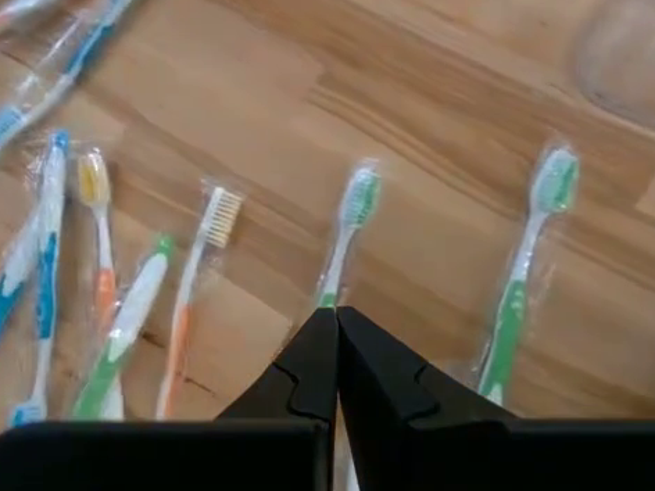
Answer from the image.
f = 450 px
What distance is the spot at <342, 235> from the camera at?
approximately 9.3 in
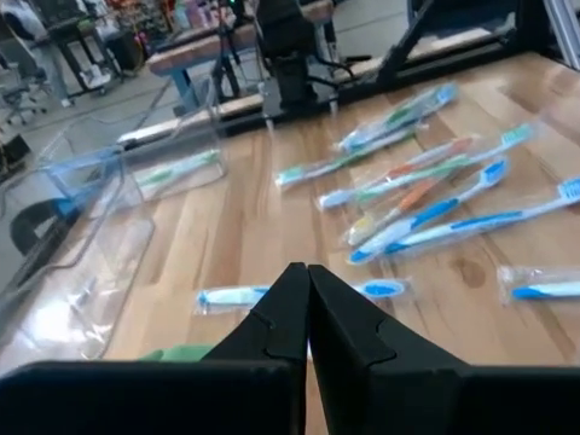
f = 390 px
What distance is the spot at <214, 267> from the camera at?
approximately 17.9 in
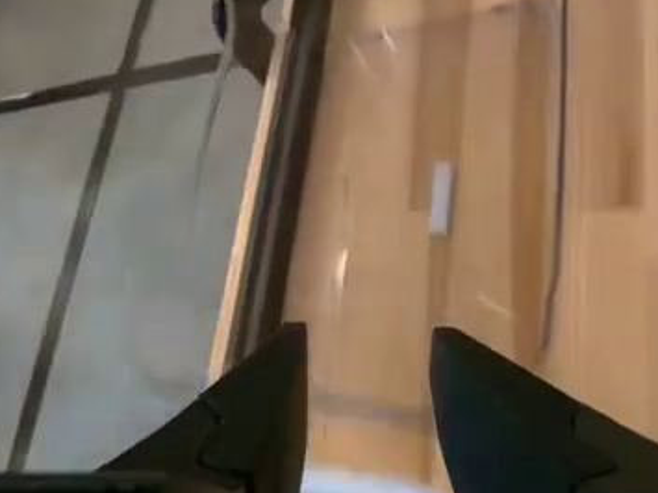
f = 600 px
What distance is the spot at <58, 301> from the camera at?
approximately 66.5 in
